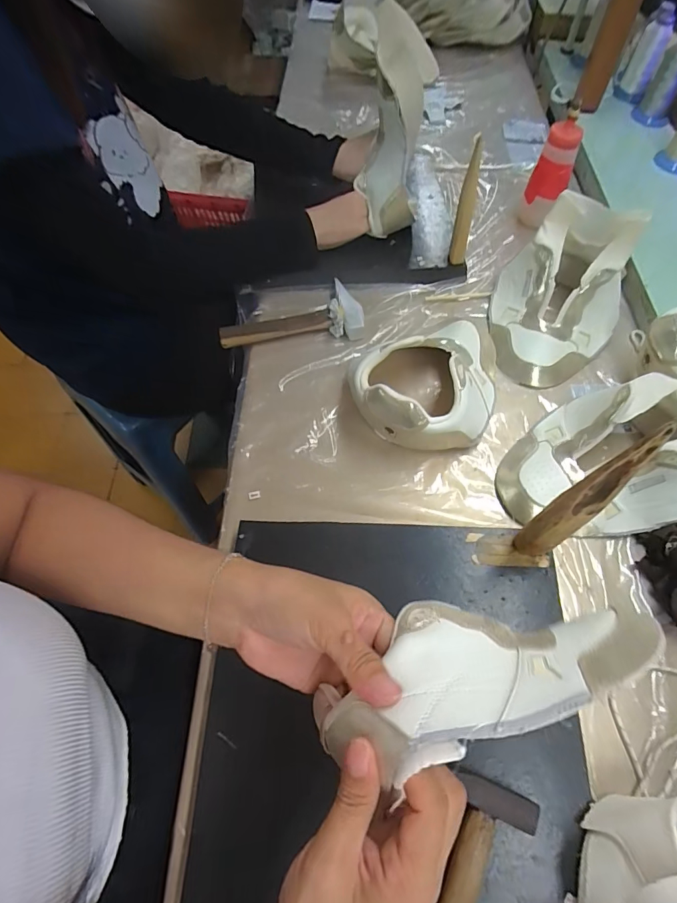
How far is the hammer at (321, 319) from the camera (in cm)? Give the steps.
Edges: (220, 330), (363, 319)
Real size across the line of sight ≈ 19.0 cm
Size in the image = sqrt((363 - 220)^2 + (330 - 319)^2) = 143 px
Focal length ≈ 430 px
Depth = focal length * real size / size in the image = 430 * 19.0 / 143 = 57.1 cm
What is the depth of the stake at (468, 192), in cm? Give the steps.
Edges: (479, 134), (455, 266)
Real size across the line of sight ≈ 17.5 cm
Size in the image = sqrt((479 - 455)^2 + (266 - 134)^2) = 134 px
Depth = focal length * real size / size in the image = 430 * 17.5 / 134 = 56.2 cm
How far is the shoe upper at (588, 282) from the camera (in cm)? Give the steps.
Edges: (591, 198), (525, 387)
Real size across the line of sight ≈ 25.3 cm
Size in the image = sqrt((591 - 525)^2 + (387 - 198)^2) = 200 px
Depth = focal length * real size / size in the image = 430 * 25.3 / 200 = 54.4 cm
